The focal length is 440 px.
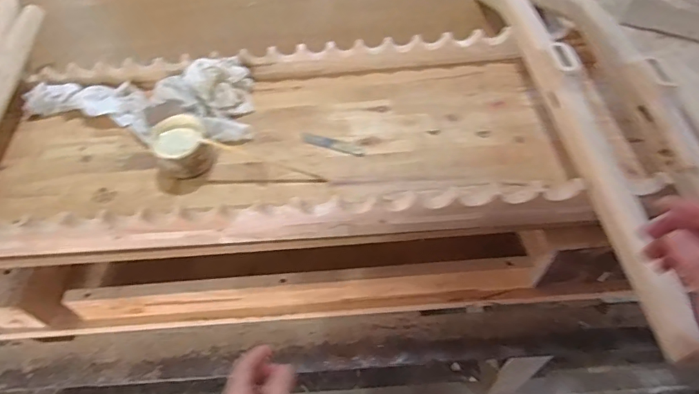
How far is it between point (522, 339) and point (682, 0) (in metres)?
1.01

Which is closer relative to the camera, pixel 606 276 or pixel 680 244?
pixel 680 244

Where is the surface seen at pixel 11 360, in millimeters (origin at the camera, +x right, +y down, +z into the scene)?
(-539, 260, 665)

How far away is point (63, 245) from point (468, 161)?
0.57m

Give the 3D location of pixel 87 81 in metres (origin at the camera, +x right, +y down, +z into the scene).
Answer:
(-0.452, -0.199, 0.743)

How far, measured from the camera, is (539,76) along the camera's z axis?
0.66m

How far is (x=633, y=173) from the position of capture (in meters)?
0.62

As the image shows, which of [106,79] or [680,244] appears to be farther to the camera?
[106,79]

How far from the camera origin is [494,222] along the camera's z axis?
1.929 feet

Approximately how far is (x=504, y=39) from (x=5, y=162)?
837mm

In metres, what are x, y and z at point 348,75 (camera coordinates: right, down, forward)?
(-0.003, -0.208, 0.767)

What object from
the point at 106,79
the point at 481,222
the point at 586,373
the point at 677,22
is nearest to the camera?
the point at 481,222

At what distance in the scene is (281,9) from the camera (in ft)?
3.14

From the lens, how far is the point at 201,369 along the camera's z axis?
25.76 inches

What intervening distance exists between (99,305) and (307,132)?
421mm

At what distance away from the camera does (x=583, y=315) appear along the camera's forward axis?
0.69 meters

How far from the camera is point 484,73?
2.483ft

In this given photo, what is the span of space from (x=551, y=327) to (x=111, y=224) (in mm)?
656

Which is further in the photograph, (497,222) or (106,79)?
(106,79)

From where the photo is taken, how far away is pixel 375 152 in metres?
0.66

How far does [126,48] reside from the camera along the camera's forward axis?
0.93 metres

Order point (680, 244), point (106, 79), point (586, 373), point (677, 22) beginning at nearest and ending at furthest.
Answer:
point (680, 244) → point (106, 79) → point (677, 22) → point (586, 373)

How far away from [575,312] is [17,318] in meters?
0.87
